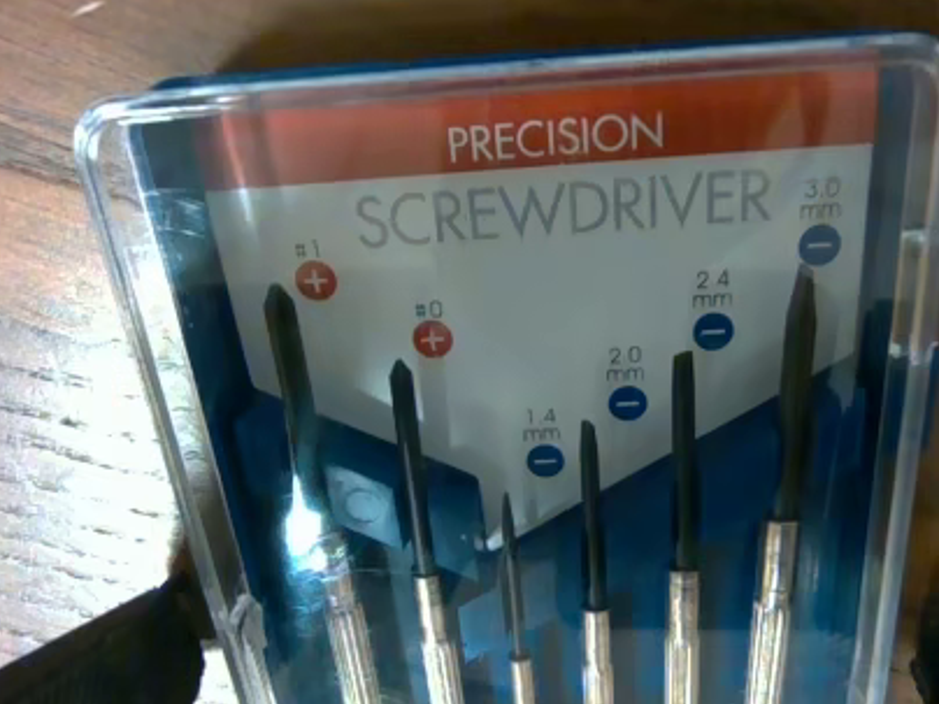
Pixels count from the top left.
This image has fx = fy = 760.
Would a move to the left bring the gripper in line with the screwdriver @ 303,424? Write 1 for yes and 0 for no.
1
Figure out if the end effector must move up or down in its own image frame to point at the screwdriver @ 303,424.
up
